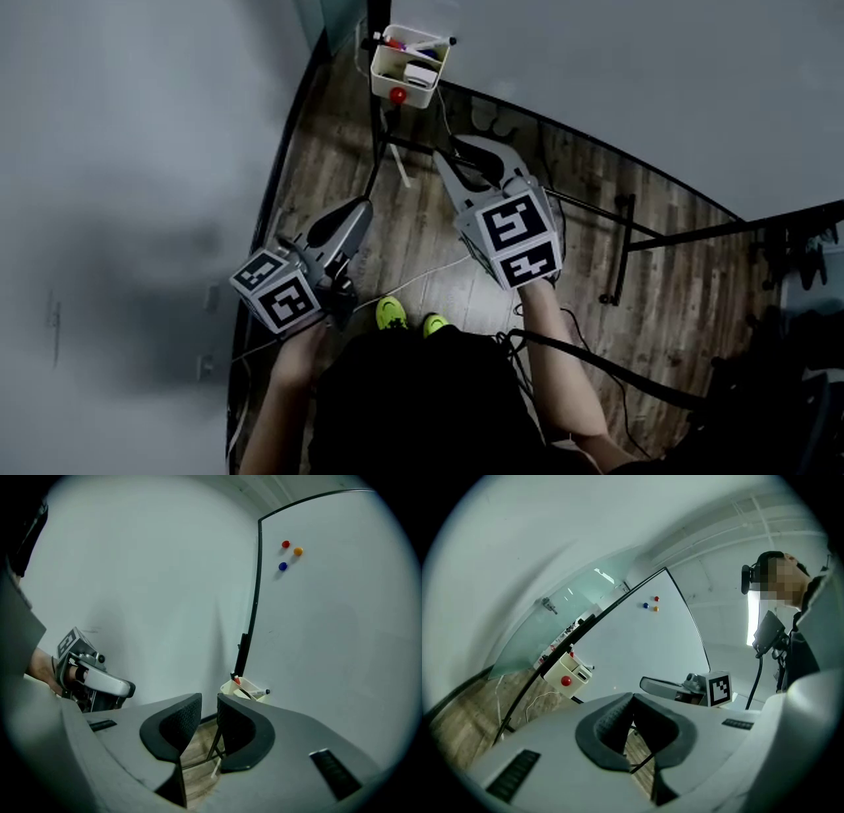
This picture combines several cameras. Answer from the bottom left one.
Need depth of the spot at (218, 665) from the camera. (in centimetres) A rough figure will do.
94
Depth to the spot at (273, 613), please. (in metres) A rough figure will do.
0.27
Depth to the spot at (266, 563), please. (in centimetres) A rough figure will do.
28
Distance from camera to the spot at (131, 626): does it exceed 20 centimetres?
Yes
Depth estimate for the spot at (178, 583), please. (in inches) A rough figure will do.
23
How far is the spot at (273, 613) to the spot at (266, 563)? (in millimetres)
198
